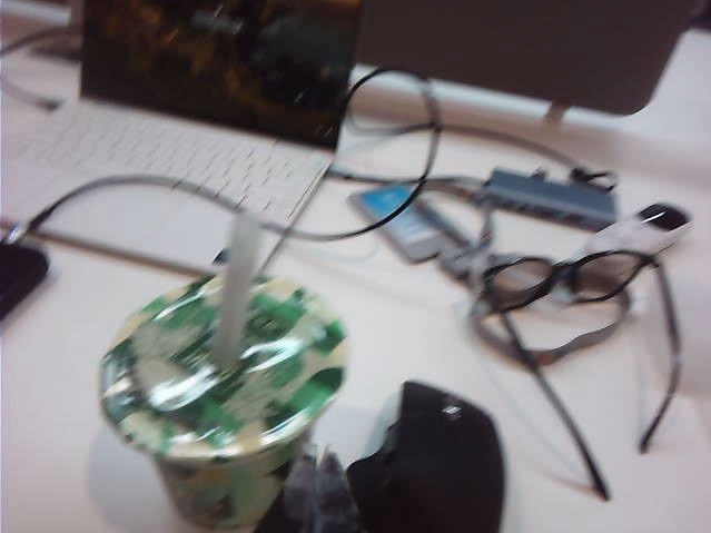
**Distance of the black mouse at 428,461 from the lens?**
22.6 cm

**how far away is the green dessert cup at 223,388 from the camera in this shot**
18.5 cm

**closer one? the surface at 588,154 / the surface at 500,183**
the surface at 500,183

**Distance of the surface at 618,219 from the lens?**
45.6 cm

